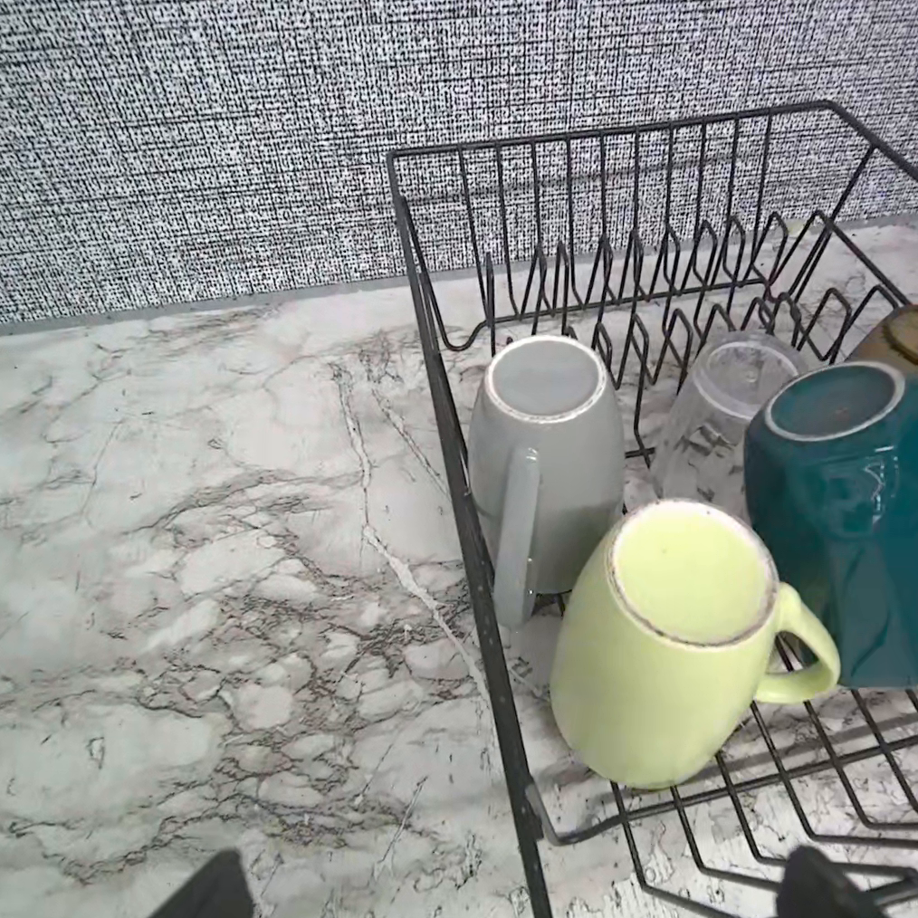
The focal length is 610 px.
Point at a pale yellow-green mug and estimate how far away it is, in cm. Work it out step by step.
Position in the image: (683, 605)
Edges: (604, 539), (728, 737)
Span in pixels = √((728 − 604)² + (737 − 539)²) = 234 px
Real span ≈ 8.4 cm
Distance = focal length × real span ÷ span in pixels = 610 × 8.4 ÷ 234 = 21.9 cm
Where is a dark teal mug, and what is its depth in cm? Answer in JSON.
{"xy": [858, 454], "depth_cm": 20.3}
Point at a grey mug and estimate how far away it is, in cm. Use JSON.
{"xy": [545, 420], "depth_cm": 24.9}
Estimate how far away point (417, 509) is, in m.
0.379
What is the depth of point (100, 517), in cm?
37.7
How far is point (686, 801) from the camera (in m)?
0.270
